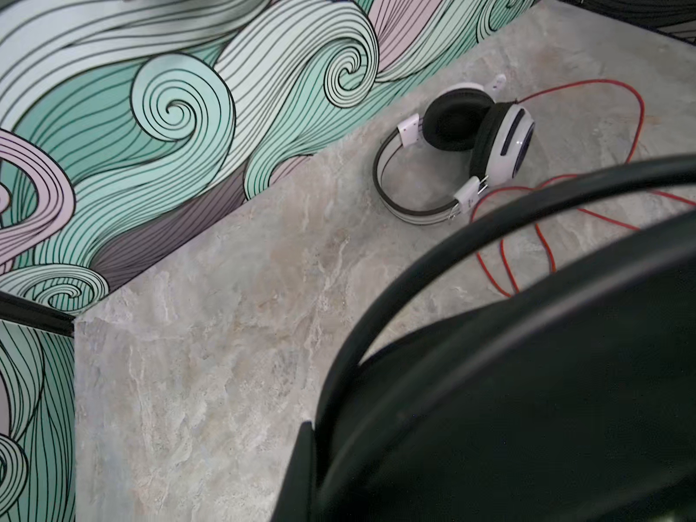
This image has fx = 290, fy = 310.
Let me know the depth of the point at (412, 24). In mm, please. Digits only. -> 538
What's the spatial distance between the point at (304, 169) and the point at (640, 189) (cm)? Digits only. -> 54.9
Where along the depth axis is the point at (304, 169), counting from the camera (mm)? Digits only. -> 571
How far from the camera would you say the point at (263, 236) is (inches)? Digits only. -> 20.5
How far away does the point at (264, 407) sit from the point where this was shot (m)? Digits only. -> 0.390
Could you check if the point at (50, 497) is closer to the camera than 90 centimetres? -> yes
